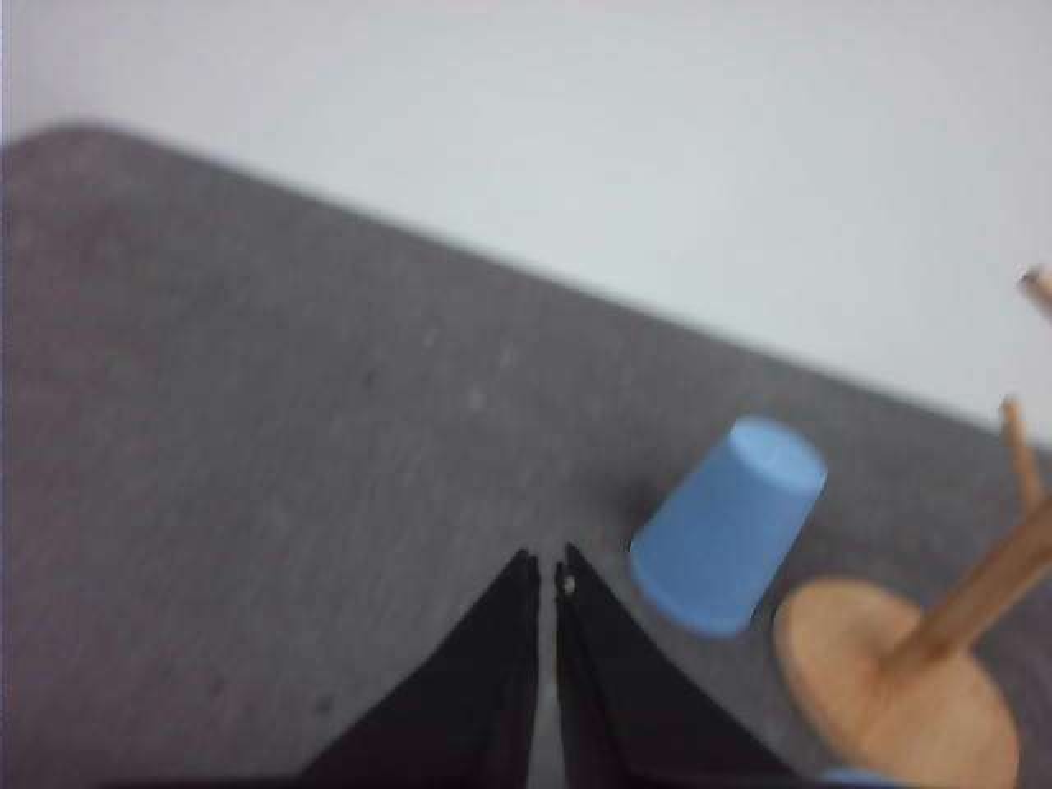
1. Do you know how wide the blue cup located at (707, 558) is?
I'd estimate 7.0cm.
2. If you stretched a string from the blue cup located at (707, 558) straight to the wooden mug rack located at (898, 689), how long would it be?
Just about 13.9cm.
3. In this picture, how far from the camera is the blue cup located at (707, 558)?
Roughly 42.2cm from the viewpoint.
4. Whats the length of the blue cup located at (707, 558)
It's about 13.1cm long.
